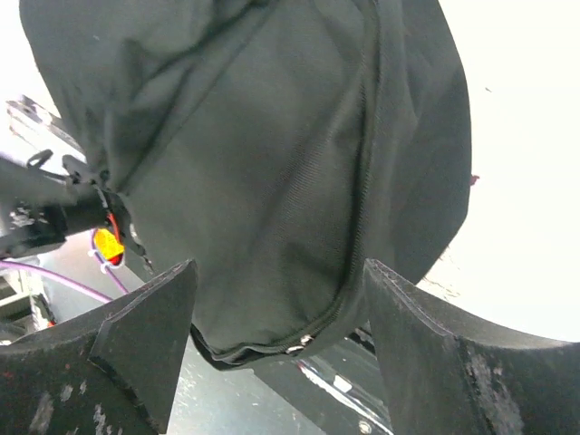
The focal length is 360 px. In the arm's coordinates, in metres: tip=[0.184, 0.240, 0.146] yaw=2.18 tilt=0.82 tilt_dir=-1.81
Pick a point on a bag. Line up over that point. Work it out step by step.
Bag: pixel (263, 154)
Spot straight below the gripper: (330, 237)
Gap right in the picture: about -0.045 m
Gap up in the picture: about 0.040 m
Picture right, in the arm's axes = (cos(yaw), sin(yaw)) = (cos(2.18), sin(2.18)) = (-0.572, 0.820)
Picture up, in the arm's axes = (-sin(yaw), cos(yaw)) = (-0.820, -0.572)
Move = gap right * picture right + gap up * picture up = -0.045 * (-0.572, 0.820) + 0.040 * (-0.820, -0.572) = (-0.007, -0.060) m
Target = tip + move = (0.184, 0.240) + (-0.007, -0.060) = (0.177, 0.180) m
Distance to move = sqrt((-0.007)^2 + (-0.060)^2) = 0.060 m
Lined up to begin with (within 0.02 m)? 0.060 >= 0.02, so no
